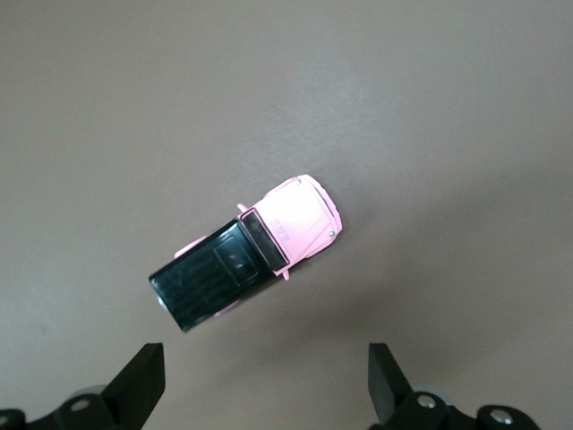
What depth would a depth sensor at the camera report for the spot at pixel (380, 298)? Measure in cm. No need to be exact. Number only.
25

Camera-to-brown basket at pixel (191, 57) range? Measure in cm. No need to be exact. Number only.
not in frame

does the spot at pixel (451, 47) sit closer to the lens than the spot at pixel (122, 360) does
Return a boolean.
true

